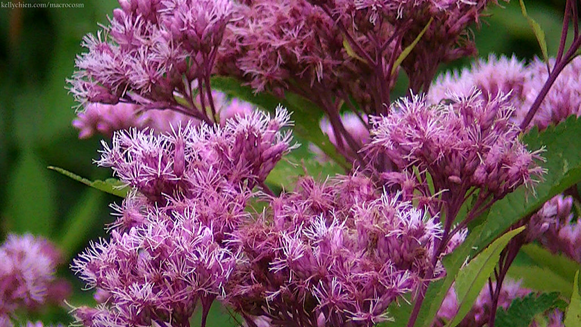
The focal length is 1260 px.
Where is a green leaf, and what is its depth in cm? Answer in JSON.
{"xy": [293, 104], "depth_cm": 42.4}
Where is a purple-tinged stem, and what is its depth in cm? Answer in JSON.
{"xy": [211, 97], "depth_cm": 40.2}
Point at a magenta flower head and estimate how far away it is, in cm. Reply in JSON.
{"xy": [177, 217], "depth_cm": 34.3}
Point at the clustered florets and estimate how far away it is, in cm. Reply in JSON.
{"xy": [457, 143], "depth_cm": 34.8}
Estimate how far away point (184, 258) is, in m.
0.336
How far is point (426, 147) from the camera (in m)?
0.350
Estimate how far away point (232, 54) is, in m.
0.408
